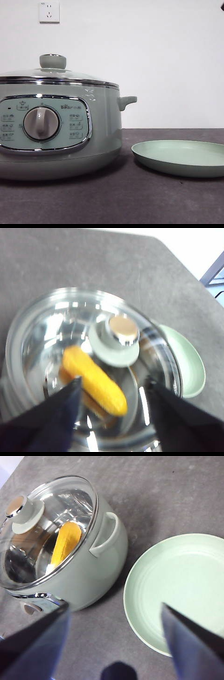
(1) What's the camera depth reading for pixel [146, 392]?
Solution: Around 12.7 cm.
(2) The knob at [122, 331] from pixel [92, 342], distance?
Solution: Roughly 3.8 cm.
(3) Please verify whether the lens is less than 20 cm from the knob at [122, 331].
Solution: No
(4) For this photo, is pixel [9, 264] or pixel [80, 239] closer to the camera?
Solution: Pixel [9, 264], it seems.
